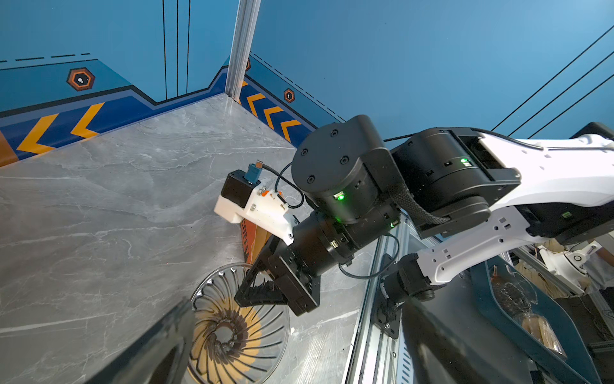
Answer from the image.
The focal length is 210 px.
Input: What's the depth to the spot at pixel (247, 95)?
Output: Around 83.8cm.
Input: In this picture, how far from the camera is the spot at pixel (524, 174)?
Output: I'd say 18.8cm.
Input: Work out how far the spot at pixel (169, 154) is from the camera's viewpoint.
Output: 53.7cm, roughly.
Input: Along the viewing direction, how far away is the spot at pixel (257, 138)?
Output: It's 71.5cm away.
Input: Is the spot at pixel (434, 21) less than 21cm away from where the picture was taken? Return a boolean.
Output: False
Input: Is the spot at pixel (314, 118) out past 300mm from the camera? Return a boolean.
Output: True
